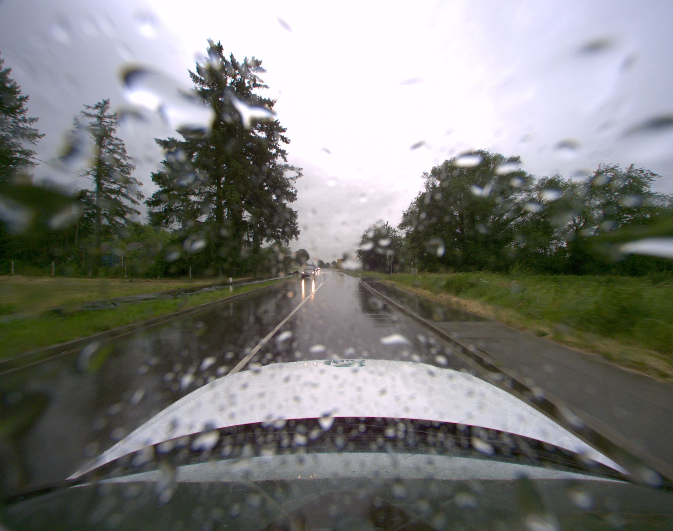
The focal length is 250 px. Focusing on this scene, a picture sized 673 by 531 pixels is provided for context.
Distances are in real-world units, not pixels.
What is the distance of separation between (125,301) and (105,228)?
3605 centimetres

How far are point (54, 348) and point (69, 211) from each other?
103ft

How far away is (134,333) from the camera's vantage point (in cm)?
637

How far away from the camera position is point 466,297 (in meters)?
10.2

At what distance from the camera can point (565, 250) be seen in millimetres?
40986

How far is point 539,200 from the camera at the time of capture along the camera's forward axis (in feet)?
113

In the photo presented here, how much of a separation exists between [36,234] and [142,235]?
49.3 meters

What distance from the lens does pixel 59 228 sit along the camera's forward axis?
24.5 m

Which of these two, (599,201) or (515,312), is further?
(599,201)

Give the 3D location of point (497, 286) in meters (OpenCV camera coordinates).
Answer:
(5.68, 0.81, 9.18)

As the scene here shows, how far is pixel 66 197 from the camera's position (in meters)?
25.6

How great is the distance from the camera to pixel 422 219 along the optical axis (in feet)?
119

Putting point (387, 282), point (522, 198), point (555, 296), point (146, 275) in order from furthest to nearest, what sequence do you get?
point (522, 198) → point (146, 275) → point (387, 282) → point (555, 296)

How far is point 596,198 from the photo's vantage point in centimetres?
3381

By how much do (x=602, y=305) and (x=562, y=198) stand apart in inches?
1398

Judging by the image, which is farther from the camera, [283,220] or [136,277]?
[136,277]

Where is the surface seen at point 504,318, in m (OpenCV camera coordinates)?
(4.20, 1.39, 6.48)

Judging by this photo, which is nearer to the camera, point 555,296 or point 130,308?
point 555,296

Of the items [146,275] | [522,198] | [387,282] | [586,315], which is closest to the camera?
[586,315]

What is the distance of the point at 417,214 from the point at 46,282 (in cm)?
3863

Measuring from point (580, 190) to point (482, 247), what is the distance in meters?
14.6

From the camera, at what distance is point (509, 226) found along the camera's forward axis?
116 feet

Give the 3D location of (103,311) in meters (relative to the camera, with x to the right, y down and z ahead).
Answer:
(-6.08, 1.19, 6.45)
